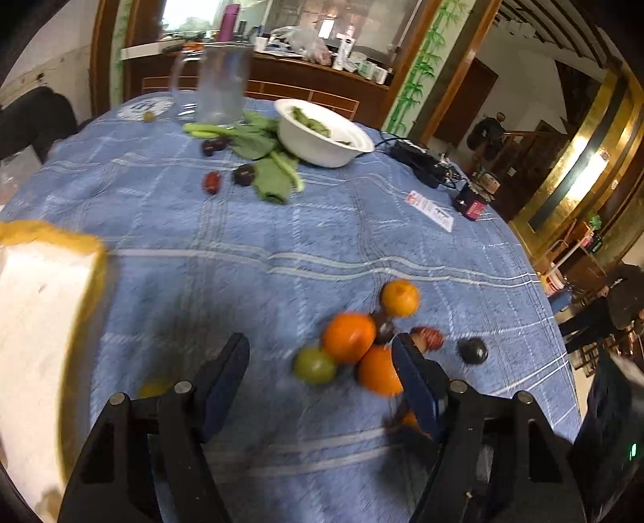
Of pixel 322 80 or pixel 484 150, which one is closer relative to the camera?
pixel 322 80

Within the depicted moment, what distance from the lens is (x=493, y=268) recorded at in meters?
0.319

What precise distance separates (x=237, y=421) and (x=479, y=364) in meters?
0.212

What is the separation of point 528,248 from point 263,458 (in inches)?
95.40

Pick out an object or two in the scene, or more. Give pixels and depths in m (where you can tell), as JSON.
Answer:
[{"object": "green fruit", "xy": [314, 364], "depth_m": 0.145}, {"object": "yellow-rimmed tray", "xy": [36, 306]}]

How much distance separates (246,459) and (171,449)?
91 mm

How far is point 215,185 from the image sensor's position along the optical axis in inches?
9.00

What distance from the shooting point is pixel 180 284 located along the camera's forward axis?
6.34 inches

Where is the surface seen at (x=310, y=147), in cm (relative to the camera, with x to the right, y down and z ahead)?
(-1.2, -15.3, 28.0)

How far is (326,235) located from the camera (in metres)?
0.235

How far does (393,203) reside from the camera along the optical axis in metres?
0.319

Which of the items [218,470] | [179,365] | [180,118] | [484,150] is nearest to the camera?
[218,470]

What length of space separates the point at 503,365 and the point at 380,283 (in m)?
0.179

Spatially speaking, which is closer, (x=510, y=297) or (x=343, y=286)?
(x=343, y=286)

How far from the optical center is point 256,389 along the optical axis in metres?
0.138

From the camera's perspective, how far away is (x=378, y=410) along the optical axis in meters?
0.152

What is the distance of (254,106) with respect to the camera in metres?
0.406

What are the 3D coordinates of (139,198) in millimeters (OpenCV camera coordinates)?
(-183, -74, 194)
